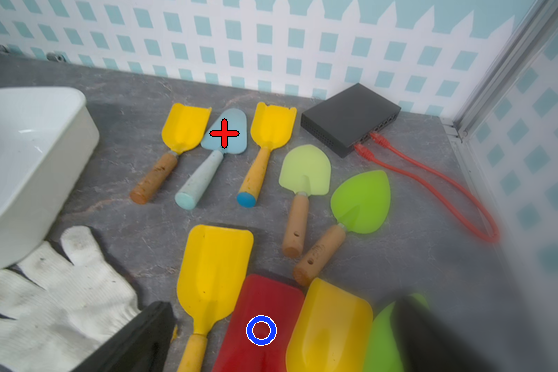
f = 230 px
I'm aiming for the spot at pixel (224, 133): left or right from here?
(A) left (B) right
A
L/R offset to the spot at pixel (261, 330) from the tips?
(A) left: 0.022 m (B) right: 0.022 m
A
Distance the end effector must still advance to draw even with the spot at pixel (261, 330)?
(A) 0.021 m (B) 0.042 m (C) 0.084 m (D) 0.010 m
C
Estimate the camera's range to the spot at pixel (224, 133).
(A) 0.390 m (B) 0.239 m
A
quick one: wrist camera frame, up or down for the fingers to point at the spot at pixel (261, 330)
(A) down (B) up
A
